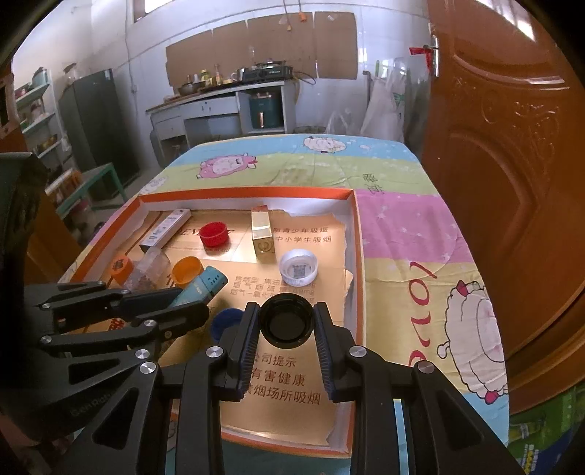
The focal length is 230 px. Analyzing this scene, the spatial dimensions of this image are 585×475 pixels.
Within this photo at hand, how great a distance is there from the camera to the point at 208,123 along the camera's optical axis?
1704 mm

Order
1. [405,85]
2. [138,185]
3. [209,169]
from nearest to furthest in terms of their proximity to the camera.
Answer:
1. [209,169]
2. [405,85]
3. [138,185]

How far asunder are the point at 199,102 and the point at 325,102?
1008 mm

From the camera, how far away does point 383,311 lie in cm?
16.2

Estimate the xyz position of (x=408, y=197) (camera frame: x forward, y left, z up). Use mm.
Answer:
(271, -163, 71)

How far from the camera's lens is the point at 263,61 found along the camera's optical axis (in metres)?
1.422

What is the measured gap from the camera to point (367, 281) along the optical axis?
0.602 feet

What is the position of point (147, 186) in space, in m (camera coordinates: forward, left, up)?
(0.375, 0.281, 0.128)

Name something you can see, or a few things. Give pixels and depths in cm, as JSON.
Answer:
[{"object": "cartoon-print tablecloth", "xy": [402, 233], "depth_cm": 22.3}, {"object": "black bottle cap", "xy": [286, 321], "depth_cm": 11.8}]

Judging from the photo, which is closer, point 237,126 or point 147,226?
point 147,226

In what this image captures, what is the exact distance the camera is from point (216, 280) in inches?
6.35

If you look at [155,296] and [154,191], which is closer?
[155,296]

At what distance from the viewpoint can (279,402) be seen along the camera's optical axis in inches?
4.73

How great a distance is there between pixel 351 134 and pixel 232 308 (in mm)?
1284

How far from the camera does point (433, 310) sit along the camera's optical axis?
0.155 m

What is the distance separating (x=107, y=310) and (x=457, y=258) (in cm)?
31.4

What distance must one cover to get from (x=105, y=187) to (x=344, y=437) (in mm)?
2764

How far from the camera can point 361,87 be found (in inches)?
56.17
